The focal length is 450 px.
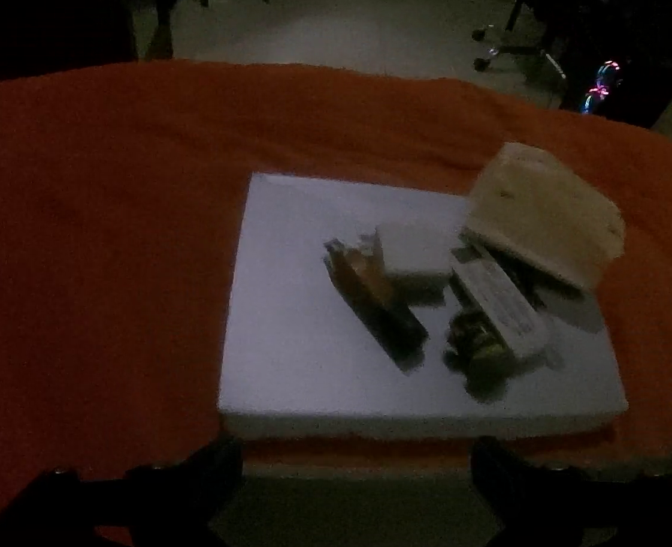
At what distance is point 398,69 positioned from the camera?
1691mm

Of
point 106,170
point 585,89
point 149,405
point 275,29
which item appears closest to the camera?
point 149,405

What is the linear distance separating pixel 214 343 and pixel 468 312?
0.680 feet

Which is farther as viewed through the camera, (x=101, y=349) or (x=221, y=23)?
(x=221, y=23)

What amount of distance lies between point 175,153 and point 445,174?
1.051 ft

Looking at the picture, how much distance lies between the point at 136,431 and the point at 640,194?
2.294 feet

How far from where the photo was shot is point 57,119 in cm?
51.7

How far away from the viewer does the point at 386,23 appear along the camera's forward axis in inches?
77.55

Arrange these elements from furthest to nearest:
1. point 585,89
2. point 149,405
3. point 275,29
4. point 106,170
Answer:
point 275,29, point 585,89, point 106,170, point 149,405

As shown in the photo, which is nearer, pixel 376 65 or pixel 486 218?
pixel 486 218

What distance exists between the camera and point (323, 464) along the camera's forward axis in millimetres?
315

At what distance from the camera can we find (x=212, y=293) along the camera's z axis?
15.02 inches

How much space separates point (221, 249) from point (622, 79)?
1304 mm

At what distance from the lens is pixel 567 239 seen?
0.38 metres

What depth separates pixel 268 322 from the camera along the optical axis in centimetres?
35.5

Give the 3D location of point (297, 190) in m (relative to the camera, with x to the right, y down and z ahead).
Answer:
(-0.038, -0.083, 0.447)

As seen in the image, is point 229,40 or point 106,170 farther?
point 229,40

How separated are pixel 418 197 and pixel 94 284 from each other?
33.1 centimetres

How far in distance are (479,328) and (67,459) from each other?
13.64 inches

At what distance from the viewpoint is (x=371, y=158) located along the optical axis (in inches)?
20.79

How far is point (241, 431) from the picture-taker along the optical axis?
31.5 centimetres

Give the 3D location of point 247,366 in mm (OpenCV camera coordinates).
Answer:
(-67, 69, 330)

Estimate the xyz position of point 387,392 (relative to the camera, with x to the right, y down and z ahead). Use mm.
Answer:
(38, 88, 325)
